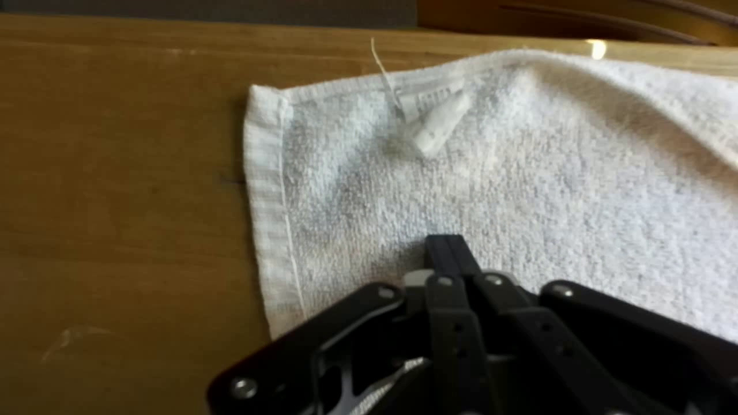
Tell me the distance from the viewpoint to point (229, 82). ~17.3 cm
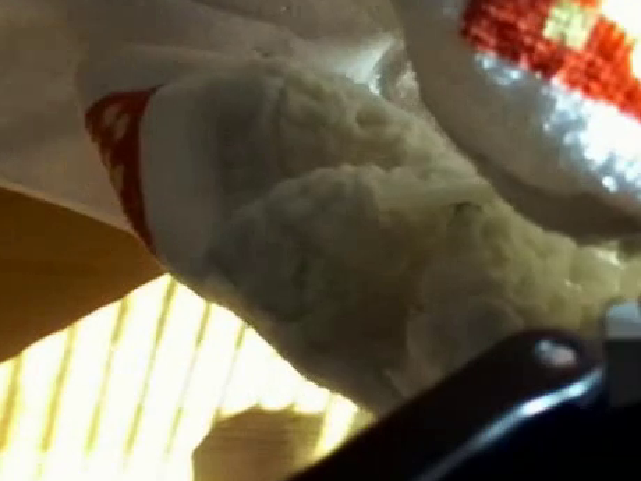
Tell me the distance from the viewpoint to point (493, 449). ~10.5 cm
